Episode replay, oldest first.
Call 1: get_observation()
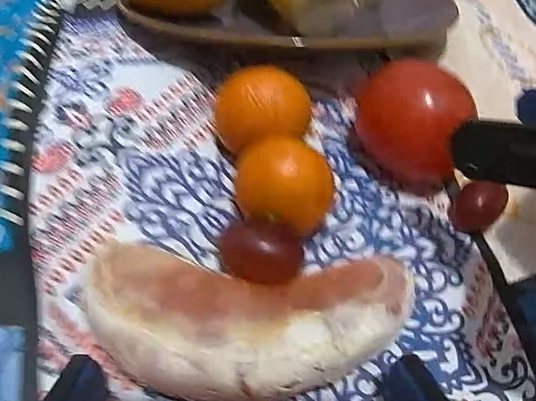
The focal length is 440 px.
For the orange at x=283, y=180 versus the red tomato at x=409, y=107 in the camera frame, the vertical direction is down.
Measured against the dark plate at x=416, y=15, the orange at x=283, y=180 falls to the left in the image.
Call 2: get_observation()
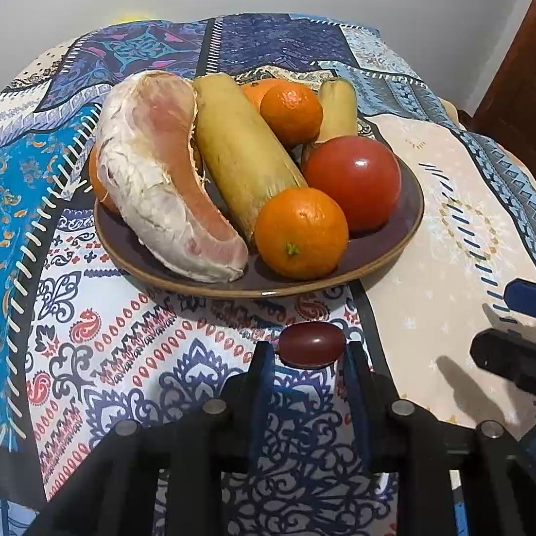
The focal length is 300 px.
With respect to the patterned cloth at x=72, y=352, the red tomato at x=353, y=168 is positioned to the right in the frame.
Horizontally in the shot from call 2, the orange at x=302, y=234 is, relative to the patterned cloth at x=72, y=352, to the right.
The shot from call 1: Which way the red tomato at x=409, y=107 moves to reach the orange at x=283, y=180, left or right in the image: left.
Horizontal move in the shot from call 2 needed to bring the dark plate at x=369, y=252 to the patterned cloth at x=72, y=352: left.
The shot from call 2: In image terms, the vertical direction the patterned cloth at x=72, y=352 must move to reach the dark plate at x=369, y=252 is up.
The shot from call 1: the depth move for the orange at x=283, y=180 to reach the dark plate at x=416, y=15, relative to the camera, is farther
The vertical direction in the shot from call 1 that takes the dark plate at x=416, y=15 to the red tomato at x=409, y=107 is down.
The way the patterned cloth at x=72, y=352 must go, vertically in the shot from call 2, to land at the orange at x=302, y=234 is up.
